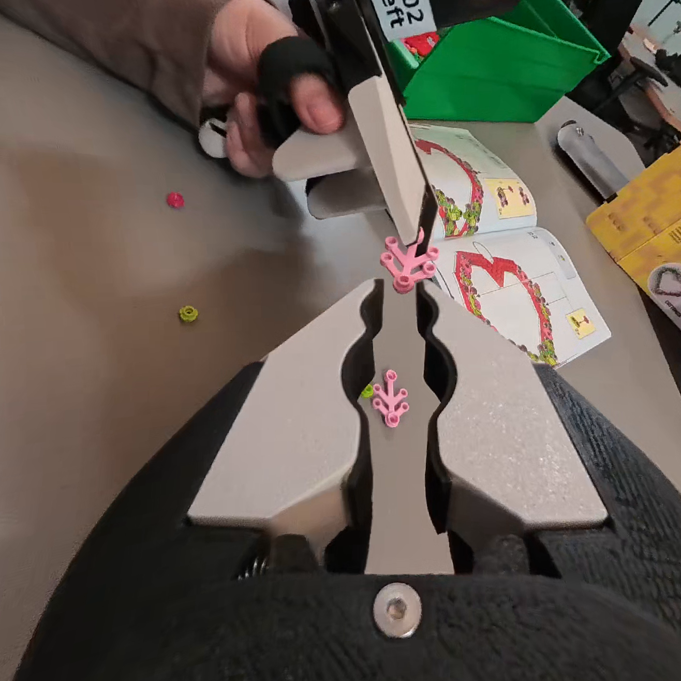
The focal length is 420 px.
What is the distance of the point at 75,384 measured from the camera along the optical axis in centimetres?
17.6

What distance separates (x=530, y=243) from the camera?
1.098 feet

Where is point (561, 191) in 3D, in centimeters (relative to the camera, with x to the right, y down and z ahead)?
(25.6, -17.1, 43.3)

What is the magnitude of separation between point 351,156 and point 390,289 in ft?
0.356

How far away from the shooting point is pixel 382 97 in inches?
6.00

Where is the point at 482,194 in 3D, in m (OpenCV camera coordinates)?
(0.121, -0.122, 0.325)

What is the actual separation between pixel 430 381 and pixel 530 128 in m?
0.507

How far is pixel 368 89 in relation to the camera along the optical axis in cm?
15.4

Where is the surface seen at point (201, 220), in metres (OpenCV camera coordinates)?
(-0.070, -0.065, 0.232)

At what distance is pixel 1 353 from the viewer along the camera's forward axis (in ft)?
0.566

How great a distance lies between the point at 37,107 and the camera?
0.227 meters

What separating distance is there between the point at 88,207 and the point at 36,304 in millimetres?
55

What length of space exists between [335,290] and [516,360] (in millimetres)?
162

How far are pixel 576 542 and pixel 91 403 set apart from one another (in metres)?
0.172

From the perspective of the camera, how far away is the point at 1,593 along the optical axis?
14.4cm

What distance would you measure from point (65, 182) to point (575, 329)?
34.3 centimetres

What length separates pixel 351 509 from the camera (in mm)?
76

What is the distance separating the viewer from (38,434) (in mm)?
165
